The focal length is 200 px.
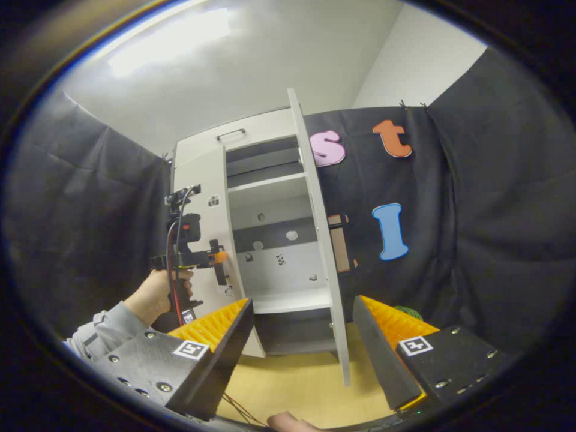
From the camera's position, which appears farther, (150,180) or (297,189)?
(150,180)

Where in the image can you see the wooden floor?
[300, 384]

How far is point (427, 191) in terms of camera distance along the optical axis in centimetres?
76.3

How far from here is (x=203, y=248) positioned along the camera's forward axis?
48.9cm

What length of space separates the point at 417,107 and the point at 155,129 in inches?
105.20

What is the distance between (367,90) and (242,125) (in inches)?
74.94

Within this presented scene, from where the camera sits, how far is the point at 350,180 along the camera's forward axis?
86.5 cm

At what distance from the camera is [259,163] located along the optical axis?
77.9 centimetres

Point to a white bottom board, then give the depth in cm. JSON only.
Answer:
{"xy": [291, 300], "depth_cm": 63.1}

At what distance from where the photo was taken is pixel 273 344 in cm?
59.9

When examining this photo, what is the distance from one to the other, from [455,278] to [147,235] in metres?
1.73

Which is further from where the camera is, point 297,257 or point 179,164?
point 297,257

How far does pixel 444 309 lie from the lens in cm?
69.8

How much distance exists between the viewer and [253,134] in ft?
2.01

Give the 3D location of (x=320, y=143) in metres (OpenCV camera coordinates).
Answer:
(0.162, -0.421, 0.911)

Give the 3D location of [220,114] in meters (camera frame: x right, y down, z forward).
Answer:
(-0.839, -1.395, 1.929)

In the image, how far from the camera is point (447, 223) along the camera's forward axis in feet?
2.38

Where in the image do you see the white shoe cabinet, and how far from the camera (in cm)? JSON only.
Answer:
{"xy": [276, 180], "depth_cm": 59.8}

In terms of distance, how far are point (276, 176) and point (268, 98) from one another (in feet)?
5.63

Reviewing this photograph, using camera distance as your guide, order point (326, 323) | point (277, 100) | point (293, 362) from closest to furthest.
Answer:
point (293, 362) → point (326, 323) → point (277, 100)
